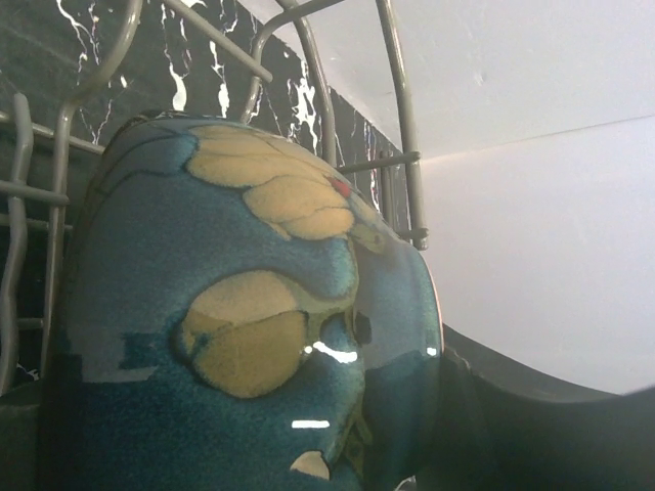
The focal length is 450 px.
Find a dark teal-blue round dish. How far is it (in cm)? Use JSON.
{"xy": [247, 347], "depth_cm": 7.1}
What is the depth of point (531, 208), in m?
0.499
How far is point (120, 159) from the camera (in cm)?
8.6
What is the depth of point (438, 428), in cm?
8.8
